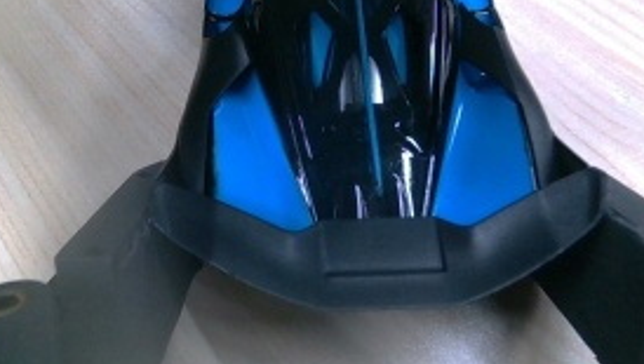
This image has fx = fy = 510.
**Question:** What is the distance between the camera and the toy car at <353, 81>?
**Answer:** 7.9 centimetres.

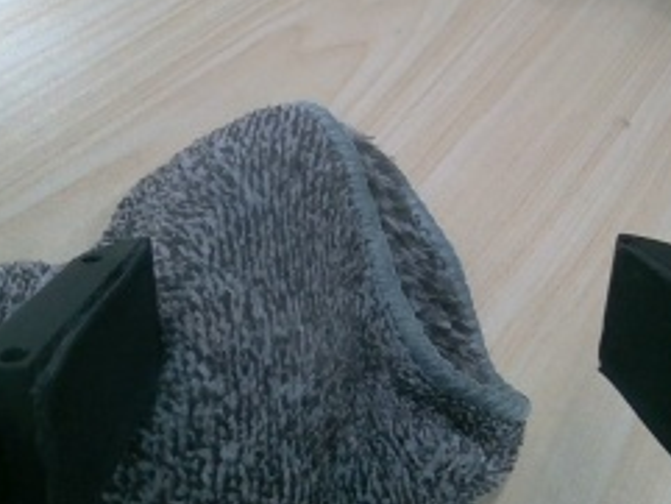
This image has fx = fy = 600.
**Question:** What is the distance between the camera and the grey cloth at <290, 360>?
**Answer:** 10.7 centimetres.

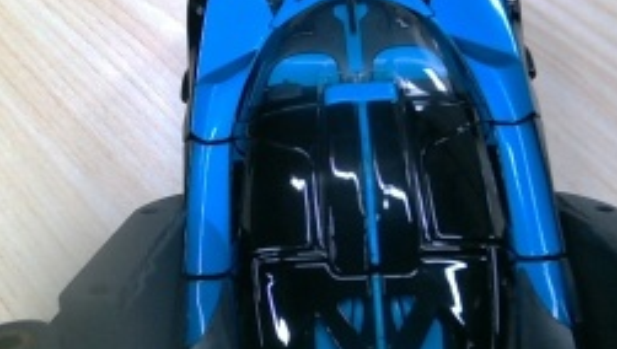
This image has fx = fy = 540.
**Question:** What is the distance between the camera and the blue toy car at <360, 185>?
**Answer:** 7.7 centimetres.

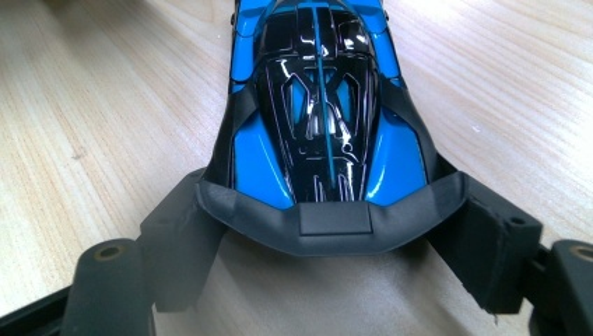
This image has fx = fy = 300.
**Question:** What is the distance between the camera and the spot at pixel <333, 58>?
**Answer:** 8.6 centimetres.

